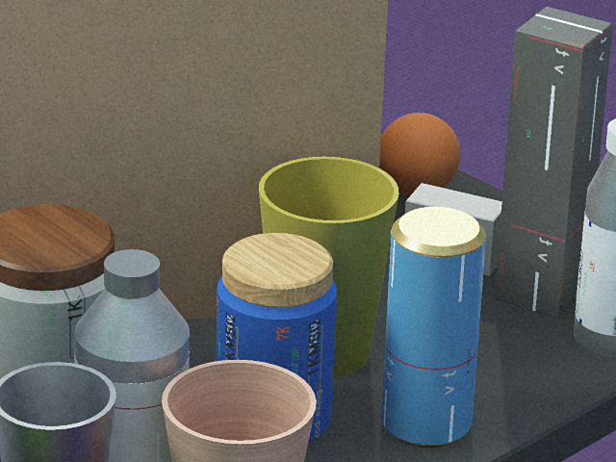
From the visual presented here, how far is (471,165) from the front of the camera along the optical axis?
3.797 m

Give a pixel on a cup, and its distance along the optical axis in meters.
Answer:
[343,240], 1.488 meters

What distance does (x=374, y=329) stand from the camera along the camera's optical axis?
5.237 feet

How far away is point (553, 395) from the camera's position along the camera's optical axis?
1537 mm

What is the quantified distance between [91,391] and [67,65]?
231mm

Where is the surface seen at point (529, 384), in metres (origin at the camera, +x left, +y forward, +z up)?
(-0.134, 1.547, -0.092)

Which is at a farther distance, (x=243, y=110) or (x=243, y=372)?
(x=243, y=110)

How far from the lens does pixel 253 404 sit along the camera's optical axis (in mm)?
1407

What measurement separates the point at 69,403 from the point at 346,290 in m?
0.209

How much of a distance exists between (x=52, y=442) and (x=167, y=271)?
0.279 metres

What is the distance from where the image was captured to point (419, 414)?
146.8 centimetres

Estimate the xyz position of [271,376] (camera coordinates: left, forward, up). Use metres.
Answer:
(0.020, 1.398, -0.079)

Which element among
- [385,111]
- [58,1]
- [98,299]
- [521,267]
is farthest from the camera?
[385,111]

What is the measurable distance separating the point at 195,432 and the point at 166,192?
0.253 metres

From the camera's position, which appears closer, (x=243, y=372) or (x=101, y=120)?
(x=243, y=372)

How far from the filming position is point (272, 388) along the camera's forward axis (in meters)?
1.400

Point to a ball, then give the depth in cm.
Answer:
[420,152], 171.4 cm

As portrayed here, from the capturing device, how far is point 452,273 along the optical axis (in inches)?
56.04

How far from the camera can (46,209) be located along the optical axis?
1.469m
